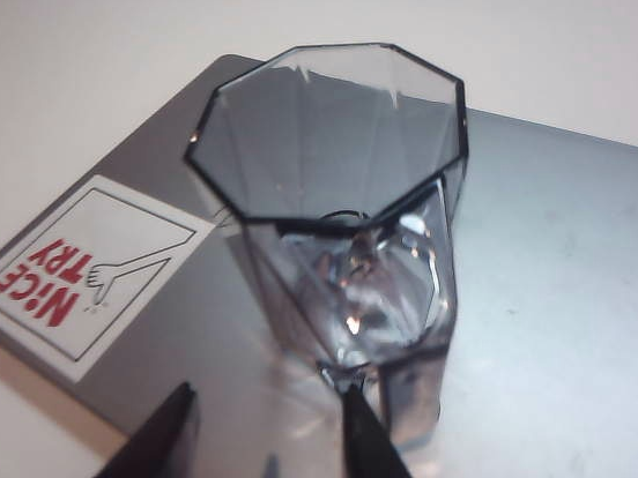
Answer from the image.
From the wrist camera, does the white-and-red sticker @ [75, 282] show up left or right of the gripper? Left.
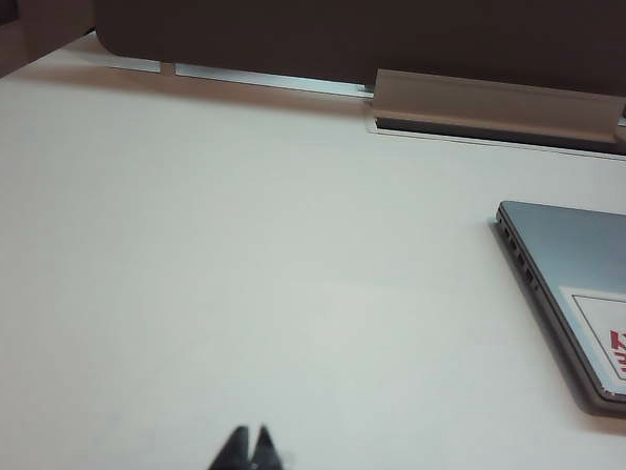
From the wrist camera, does the laptop @ [568, 251] show up left or right of the gripper? Right.
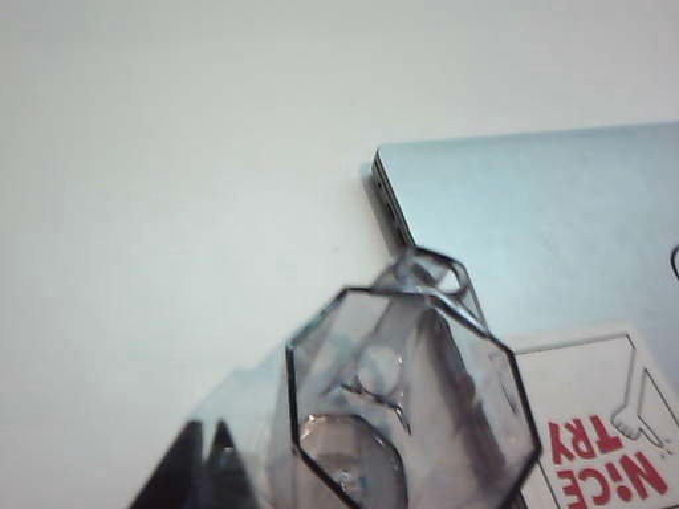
From the wrist camera, does the silver laptop @ [560, 222] show up left or right of the gripper? Right.
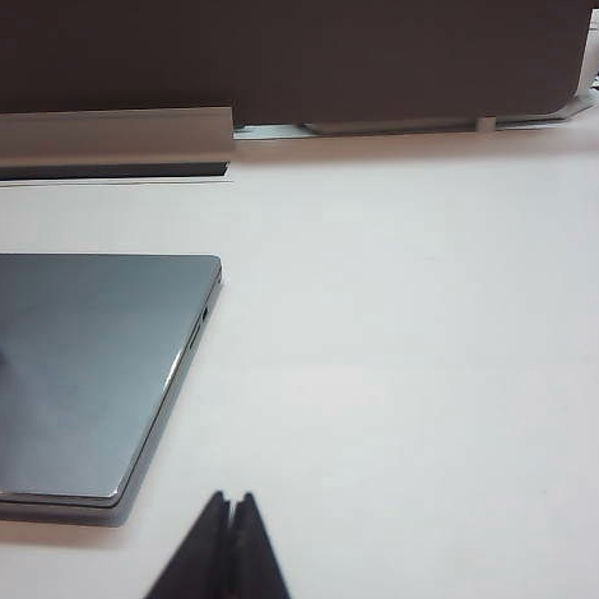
From the wrist camera, does the silver laptop @ [50, 439] show up left or right of the gripper? Left.
